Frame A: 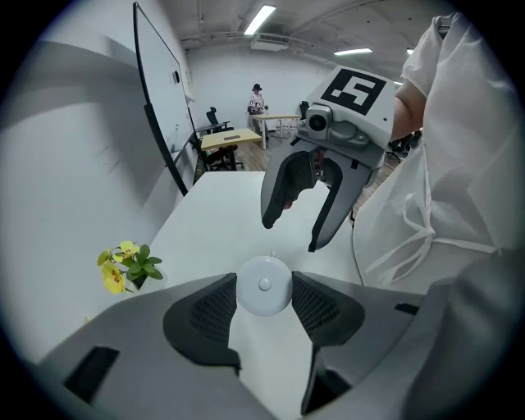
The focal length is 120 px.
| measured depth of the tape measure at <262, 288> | 3.4 inches |
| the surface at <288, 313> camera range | 7.6 inches |
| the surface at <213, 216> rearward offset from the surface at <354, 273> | 5.8 inches |
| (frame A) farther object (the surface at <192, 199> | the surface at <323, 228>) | the surface at <192, 199> |
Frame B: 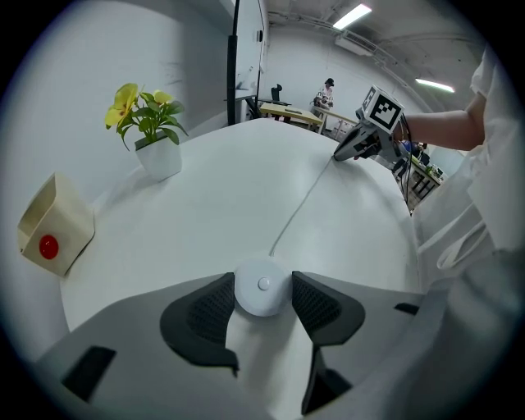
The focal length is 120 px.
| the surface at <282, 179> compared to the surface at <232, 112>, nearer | the surface at <282, 179> |
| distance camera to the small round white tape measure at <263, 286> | 3.5 inches |
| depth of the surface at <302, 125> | 141.8 inches |
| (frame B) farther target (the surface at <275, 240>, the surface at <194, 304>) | the surface at <275, 240> |
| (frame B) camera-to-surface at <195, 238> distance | 4.9 inches |
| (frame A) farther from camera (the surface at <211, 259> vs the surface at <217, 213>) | the surface at <217, 213> |
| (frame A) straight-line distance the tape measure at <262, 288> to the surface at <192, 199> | 18.1 inches |
